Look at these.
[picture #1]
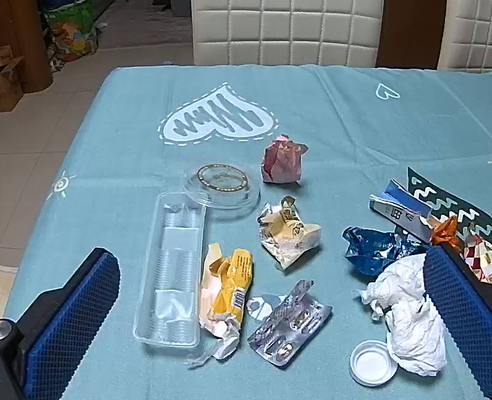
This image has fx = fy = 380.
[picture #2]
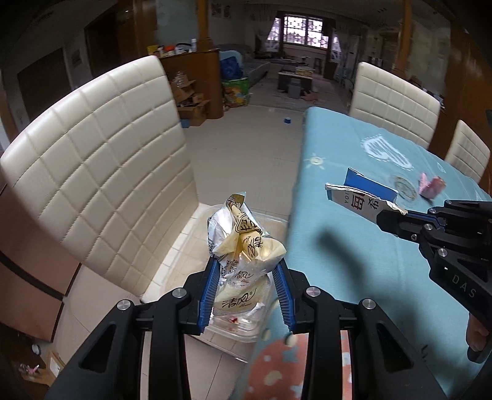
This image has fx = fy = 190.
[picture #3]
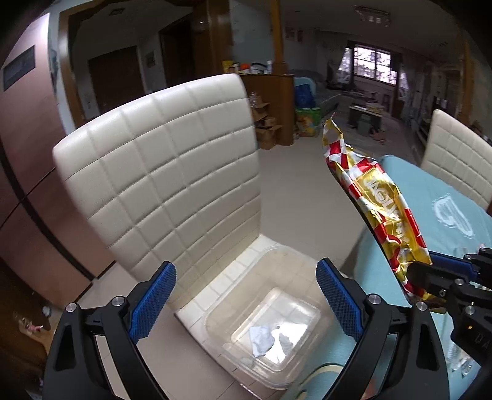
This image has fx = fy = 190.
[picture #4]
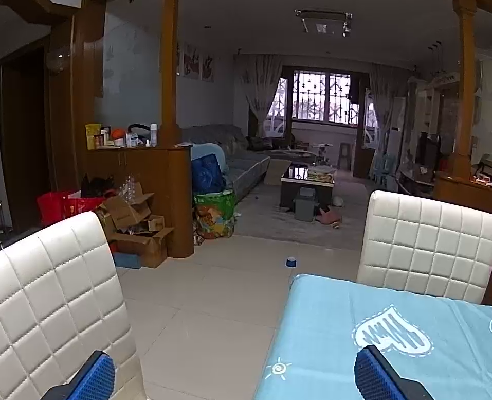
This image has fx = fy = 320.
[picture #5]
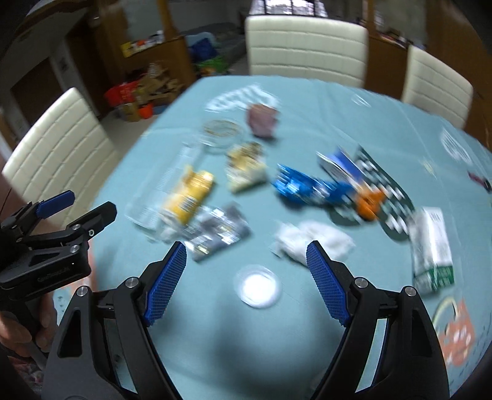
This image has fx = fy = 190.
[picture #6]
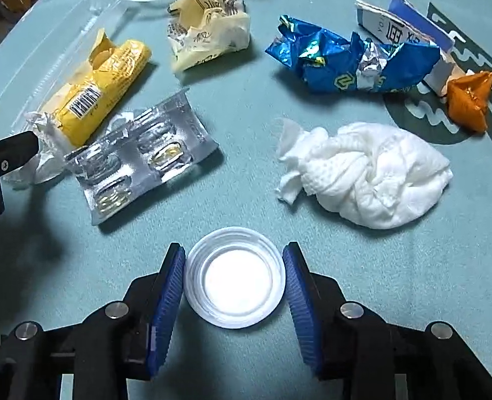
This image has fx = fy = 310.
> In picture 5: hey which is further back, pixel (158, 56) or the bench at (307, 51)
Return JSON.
{"value": "pixel (158, 56)"}
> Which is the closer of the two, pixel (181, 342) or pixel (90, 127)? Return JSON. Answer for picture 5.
{"value": "pixel (181, 342)"}
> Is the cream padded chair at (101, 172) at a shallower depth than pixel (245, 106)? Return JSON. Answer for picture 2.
{"value": true}
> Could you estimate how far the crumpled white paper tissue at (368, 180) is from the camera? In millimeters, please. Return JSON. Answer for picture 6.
{"value_mm": 116}
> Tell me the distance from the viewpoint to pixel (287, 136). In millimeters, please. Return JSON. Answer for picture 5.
{"value_mm": 305}
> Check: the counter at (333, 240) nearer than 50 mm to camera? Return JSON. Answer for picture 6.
{"value": false}
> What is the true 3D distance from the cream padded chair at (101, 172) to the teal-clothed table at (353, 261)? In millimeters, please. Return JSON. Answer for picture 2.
{"value_mm": 424}
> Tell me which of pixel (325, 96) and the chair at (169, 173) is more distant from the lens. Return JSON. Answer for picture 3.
{"value": "pixel (325, 96)"}
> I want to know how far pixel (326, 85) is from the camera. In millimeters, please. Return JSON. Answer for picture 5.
{"value_mm": 419}
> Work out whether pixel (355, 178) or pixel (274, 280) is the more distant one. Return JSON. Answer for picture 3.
{"value": "pixel (274, 280)"}
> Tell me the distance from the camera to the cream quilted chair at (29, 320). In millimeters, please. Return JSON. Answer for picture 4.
{"value_mm": 376}
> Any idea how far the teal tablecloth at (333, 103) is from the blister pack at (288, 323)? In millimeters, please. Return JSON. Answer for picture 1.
{"value_mm": 375}
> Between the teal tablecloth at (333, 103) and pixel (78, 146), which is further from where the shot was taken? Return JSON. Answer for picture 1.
{"value": "teal tablecloth at (333, 103)"}
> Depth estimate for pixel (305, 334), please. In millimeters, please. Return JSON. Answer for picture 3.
{"value_mm": 359}
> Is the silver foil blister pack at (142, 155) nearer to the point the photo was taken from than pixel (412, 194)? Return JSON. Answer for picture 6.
{"value": false}
